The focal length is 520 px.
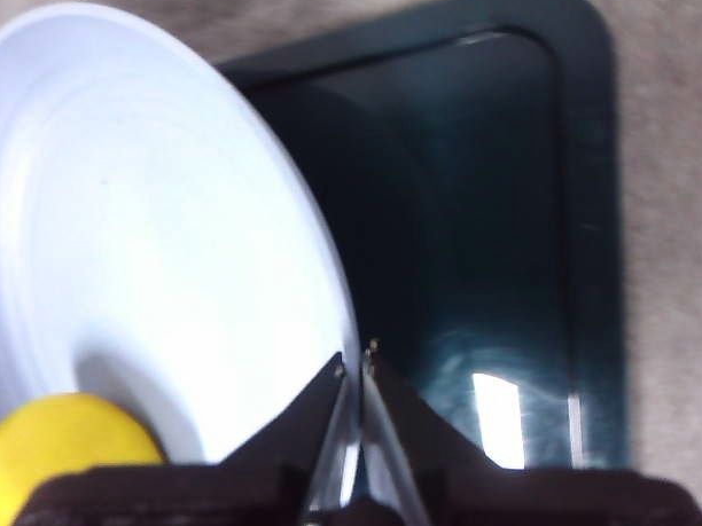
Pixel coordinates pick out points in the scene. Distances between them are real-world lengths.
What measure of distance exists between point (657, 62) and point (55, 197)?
19.4 centimetres

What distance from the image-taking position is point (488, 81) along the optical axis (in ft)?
0.456

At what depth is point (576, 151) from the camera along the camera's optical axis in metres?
0.131

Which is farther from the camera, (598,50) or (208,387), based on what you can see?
(208,387)

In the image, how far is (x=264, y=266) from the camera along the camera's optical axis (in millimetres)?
153

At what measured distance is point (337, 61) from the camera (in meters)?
0.155

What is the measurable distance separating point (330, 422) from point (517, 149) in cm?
8.8

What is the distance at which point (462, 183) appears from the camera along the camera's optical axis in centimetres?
14.5

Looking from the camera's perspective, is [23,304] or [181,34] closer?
[181,34]

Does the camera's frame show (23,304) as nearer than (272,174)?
No

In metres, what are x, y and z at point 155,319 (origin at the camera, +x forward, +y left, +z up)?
(0.183, 0.069, -0.020)

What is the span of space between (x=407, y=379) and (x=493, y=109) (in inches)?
3.28

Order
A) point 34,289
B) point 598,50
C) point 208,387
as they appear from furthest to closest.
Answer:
point 34,289 → point 208,387 → point 598,50

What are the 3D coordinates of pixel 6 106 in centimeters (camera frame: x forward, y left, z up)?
(17.4, 11.5, 5.2)

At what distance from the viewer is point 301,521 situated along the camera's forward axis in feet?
0.235

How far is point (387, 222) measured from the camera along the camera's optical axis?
0.514 ft

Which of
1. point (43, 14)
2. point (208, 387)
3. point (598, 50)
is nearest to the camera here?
point (598, 50)

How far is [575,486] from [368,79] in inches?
4.97

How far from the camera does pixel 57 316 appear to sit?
206 millimetres

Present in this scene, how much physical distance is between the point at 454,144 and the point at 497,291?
0.141 feet

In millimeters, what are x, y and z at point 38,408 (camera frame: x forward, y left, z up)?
(178, 106, -50)

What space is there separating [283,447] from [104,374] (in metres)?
0.145

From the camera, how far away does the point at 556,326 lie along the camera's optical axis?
0.456 feet
